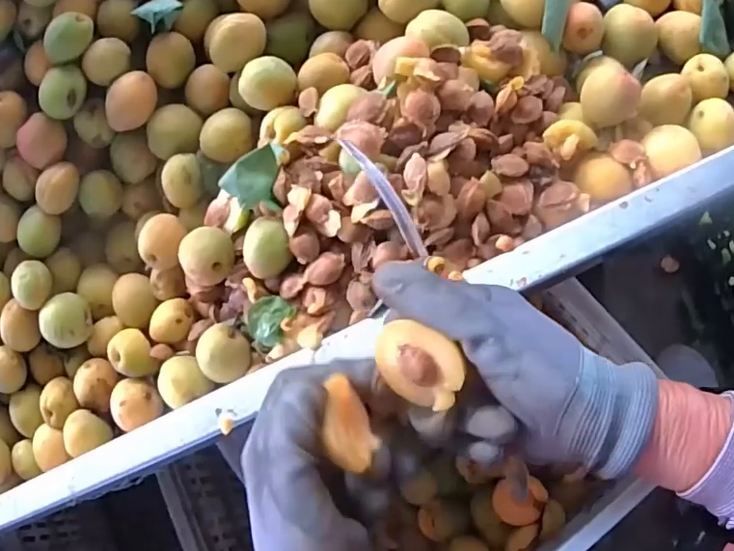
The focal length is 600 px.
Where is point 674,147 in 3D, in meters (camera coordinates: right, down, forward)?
(0.197, -0.085, 0.342)

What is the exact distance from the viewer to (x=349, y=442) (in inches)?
10.06

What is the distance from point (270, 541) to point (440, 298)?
13.2cm

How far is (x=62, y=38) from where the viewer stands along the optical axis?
0.375m

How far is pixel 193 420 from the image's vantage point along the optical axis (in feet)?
1.225

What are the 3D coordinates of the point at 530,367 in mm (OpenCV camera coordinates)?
(67, 38, 237)

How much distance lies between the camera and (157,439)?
37.9 cm

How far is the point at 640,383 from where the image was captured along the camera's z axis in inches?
9.36

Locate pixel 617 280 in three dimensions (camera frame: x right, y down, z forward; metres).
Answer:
(0.349, 0.007, 0.780)

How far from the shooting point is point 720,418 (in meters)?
0.228

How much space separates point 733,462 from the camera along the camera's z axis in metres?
0.220

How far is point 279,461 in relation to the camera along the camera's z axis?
0.239 m

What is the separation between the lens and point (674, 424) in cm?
23.0
